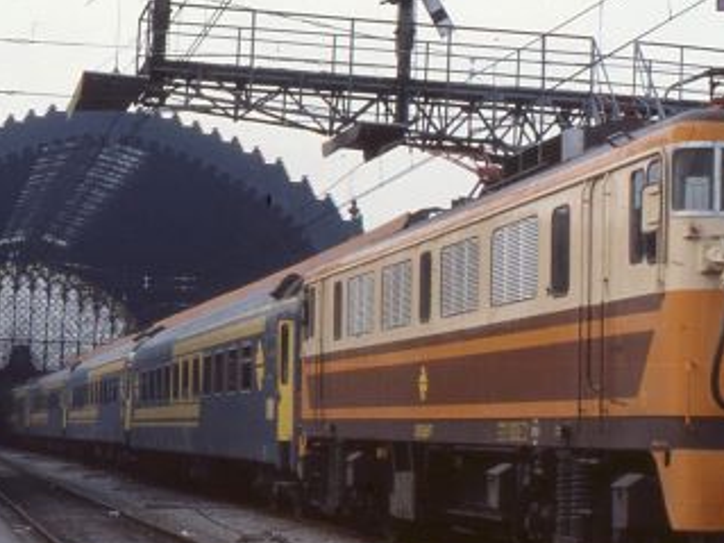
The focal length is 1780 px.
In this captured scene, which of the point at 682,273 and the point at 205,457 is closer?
the point at 682,273

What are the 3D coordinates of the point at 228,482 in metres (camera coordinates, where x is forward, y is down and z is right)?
(35.56, 4.20, -2.65)

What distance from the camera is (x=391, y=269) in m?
19.8

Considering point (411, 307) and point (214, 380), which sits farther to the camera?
point (214, 380)

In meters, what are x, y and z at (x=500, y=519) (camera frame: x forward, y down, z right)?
(16.57, 2.31, 1.29)

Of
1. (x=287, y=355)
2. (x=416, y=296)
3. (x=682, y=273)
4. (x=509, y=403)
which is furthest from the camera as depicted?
(x=287, y=355)

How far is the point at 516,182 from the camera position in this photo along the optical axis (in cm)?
1668

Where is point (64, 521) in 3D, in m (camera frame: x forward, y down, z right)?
(27.50, 3.82, -4.54)

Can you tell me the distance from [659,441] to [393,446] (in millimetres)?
7812

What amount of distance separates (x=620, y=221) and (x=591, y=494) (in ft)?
7.62

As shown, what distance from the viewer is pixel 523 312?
15.4 meters

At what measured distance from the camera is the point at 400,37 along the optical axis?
31.7 m

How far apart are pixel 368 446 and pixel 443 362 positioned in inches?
153

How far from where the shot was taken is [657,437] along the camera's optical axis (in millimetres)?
12529

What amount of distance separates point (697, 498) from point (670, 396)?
0.74 metres

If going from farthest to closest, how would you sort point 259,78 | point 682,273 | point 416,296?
point 259,78 > point 416,296 > point 682,273

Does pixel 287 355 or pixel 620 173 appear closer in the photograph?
pixel 620 173

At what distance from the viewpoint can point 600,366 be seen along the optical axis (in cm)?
1366

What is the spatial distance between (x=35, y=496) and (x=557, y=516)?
23.0m

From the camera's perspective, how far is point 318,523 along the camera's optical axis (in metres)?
25.7

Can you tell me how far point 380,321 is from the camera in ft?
66.0

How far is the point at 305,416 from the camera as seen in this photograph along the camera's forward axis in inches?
940

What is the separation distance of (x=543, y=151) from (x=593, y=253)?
3018mm
